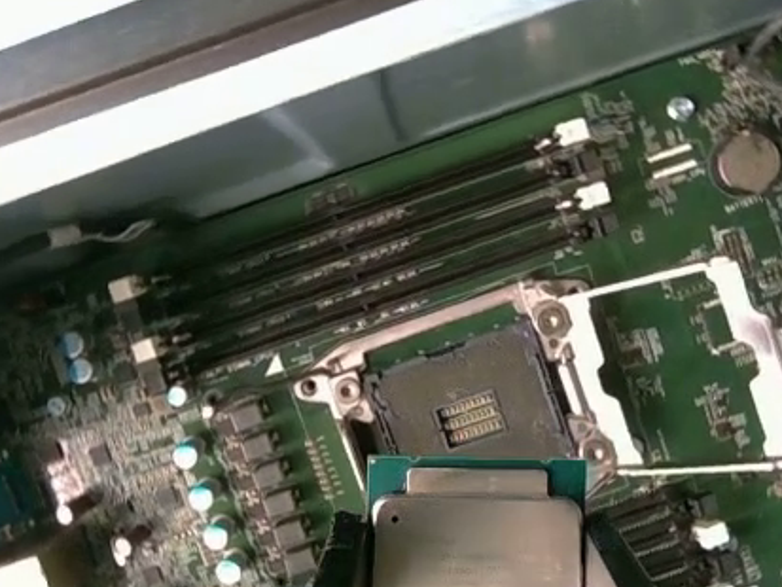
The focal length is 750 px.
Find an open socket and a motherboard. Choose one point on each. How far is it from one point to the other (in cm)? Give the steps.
Open socket: pixel (461, 406), depth ≈ 25.2 cm
Motherboard: pixel (688, 300), depth ≈ 25.3 cm
Difference in the image plane ≈ 8.4 cm
Depth difference = 25.3 − 25.2 = 0.1 cm
Straight-line distance = √(difference in the image plane² + depth difference²) = √(8.4² + 0.1²) = 8.4 cm
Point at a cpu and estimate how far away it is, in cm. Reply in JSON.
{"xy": [478, 584], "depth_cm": 14.9}
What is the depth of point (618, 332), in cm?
25.3
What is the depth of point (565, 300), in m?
0.241
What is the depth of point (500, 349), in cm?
25.0
